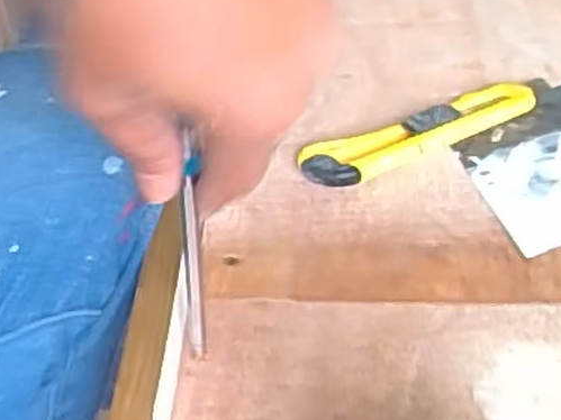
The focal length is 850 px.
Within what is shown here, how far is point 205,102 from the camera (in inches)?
9.00

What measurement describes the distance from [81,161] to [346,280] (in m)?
0.14

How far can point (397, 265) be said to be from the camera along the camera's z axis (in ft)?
1.37

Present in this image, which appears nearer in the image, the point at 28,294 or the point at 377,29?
the point at 28,294

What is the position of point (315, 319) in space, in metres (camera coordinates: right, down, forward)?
(0.016, 0.051, 0.394)

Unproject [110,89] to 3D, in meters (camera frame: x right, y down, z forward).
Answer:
(-0.047, -0.033, 0.232)

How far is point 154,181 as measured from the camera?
291 mm

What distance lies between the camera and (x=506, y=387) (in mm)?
361

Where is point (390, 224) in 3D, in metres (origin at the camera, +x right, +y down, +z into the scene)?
(0.056, 0.007, 0.438)

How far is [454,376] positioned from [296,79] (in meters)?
0.18

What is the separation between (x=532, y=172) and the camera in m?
0.47

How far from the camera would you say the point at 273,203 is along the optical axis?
0.45 m

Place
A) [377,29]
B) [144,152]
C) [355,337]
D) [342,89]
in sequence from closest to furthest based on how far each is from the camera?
1. [144,152]
2. [355,337]
3. [342,89]
4. [377,29]

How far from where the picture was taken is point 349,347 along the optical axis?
0.38 meters

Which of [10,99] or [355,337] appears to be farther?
[355,337]

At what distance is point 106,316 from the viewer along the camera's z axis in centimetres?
38.7

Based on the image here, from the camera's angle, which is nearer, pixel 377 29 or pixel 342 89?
pixel 342 89

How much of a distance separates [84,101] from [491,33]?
39.9 centimetres

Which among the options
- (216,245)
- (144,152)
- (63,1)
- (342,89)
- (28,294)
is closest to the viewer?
(63,1)

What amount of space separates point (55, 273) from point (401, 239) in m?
0.17

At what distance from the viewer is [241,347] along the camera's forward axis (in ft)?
1.25

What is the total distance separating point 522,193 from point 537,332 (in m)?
0.10

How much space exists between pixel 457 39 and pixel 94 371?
0.33 m
